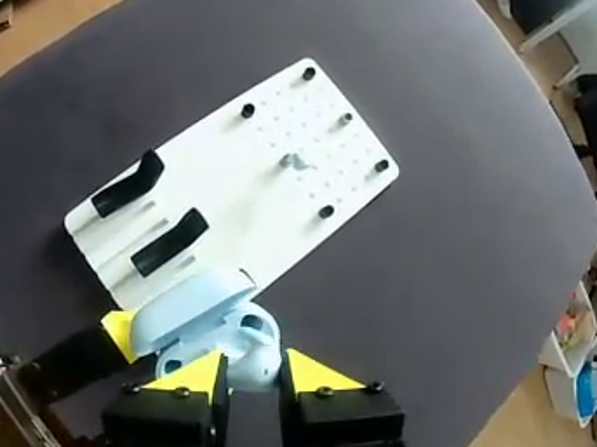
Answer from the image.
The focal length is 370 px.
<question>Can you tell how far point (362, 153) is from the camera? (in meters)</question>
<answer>0.369</answer>
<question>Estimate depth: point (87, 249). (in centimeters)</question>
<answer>28.1</answer>
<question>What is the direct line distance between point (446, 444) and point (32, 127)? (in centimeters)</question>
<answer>58.2</answer>
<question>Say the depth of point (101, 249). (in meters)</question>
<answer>0.285</answer>
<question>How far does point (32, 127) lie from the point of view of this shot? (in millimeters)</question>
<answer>284</answer>
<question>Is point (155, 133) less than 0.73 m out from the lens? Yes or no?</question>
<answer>Yes.</answer>
